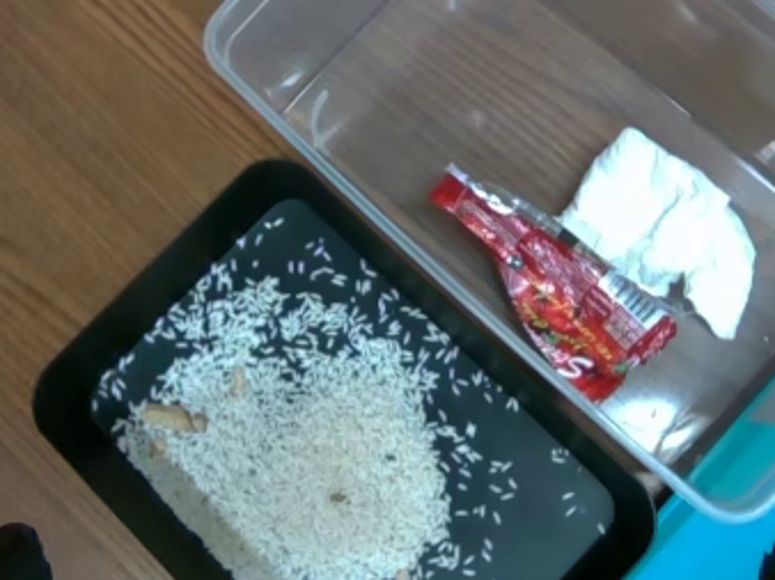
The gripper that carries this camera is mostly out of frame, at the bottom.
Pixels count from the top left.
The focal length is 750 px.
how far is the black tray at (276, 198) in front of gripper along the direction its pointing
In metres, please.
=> around 0.332 m
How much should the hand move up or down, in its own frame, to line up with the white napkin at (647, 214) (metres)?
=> down by 0.050 m
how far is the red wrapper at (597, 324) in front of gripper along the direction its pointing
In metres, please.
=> around 0.251 m
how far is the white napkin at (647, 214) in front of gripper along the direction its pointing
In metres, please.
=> around 0.284 m
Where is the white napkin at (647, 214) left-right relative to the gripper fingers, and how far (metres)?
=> right by 0.119 m
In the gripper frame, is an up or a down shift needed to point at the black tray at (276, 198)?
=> down
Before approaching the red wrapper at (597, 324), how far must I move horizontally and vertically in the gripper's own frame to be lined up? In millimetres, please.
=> right by 92 mm, down by 95 mm
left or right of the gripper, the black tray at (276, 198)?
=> left
